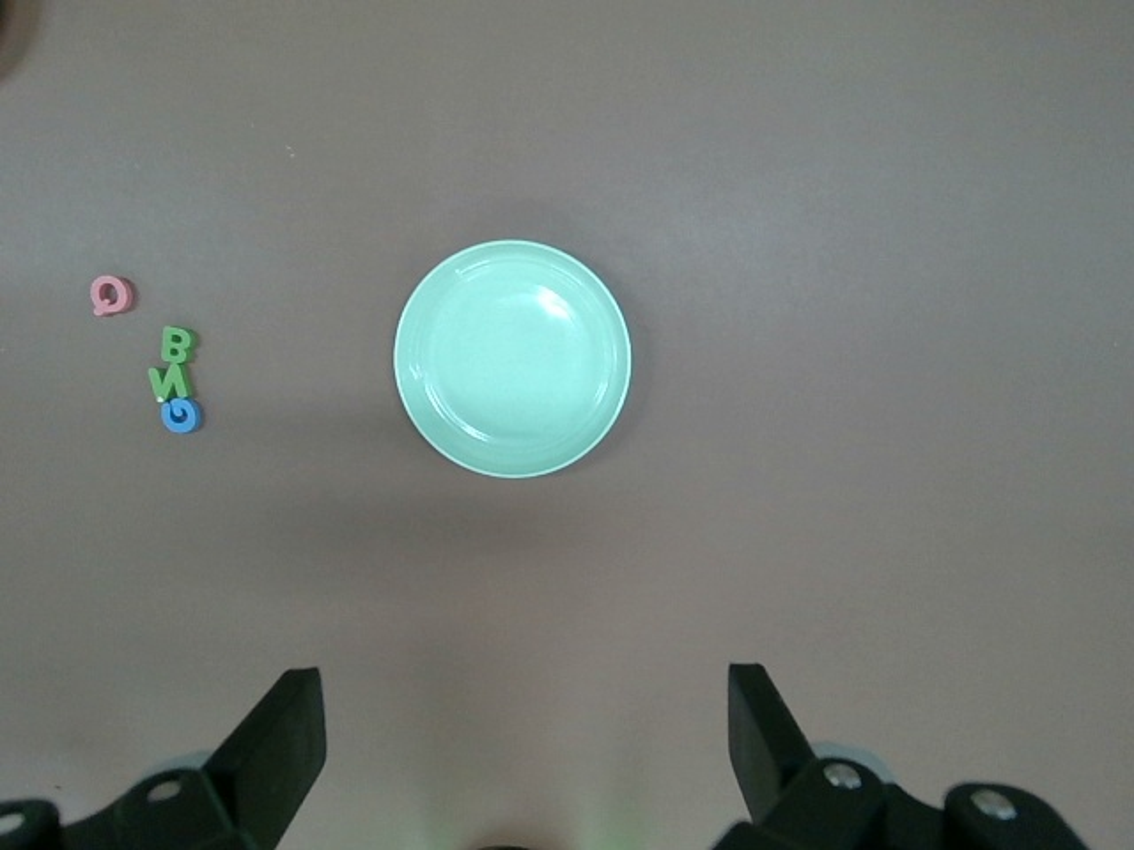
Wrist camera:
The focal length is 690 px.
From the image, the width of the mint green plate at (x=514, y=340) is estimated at 0.198 m.
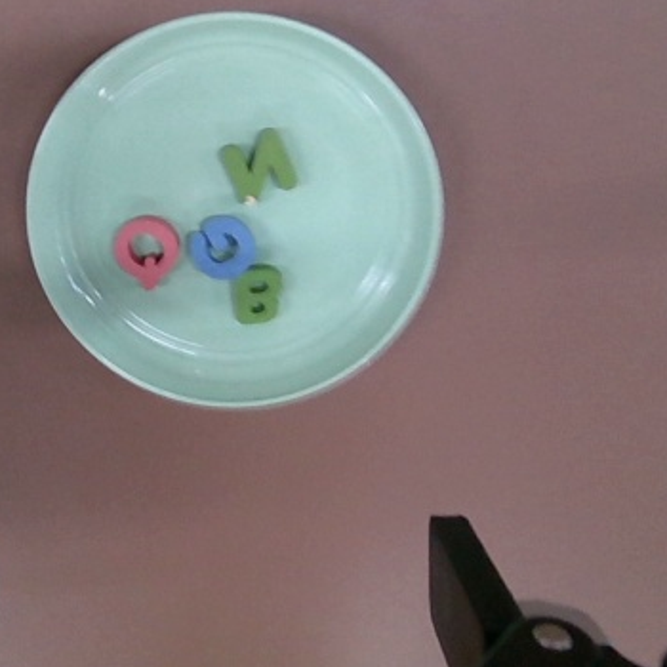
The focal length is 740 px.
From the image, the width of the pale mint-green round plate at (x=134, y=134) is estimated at 0.197 m.
